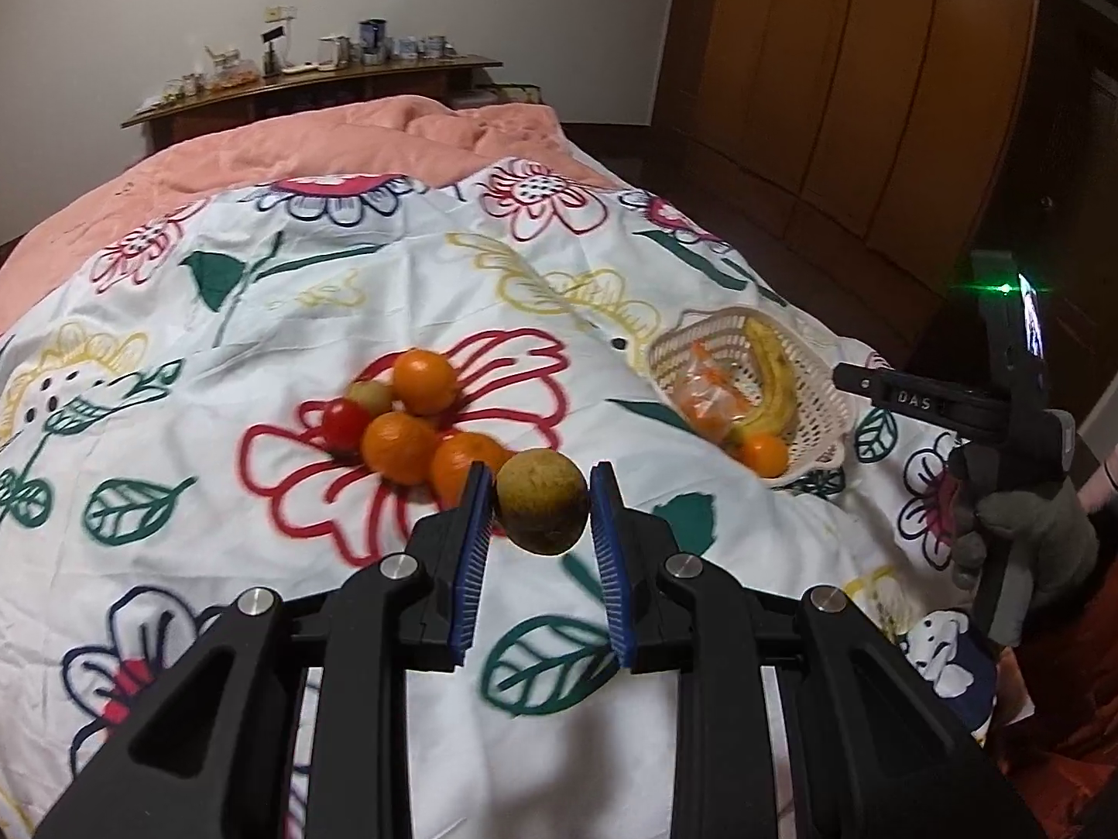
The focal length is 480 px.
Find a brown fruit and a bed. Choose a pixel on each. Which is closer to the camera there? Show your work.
Brown fruit: pixel (543, 500), depth ≈ 11.4 cm
Bed: pixel (156, 330), depth ≈ 39.7 cm
Comparison: 11.4 < 39.7
Closer: brown fruit
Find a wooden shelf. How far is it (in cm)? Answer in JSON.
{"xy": [311, 80], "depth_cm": 180.5}
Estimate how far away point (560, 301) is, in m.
0.37
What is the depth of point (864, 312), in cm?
161.7
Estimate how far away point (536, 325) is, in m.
0.32
